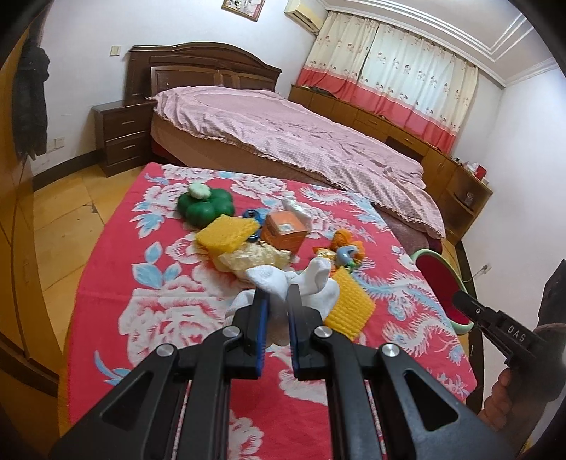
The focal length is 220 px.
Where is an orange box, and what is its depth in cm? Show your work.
Position in the image: (283, 230)
Edges: (265, 219), (303, 241)
Apparent size = sqrt((303 - 265)^2 + (241 - 219)^2) = 44 px
Actual size: about 5.8 cm
Distance from the camera = focal length * actual size / apparent size = 220 * 5.8 / 44 = 29.0 cm
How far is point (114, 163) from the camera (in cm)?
116.5
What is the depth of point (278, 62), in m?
2.33
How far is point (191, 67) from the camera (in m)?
1.42
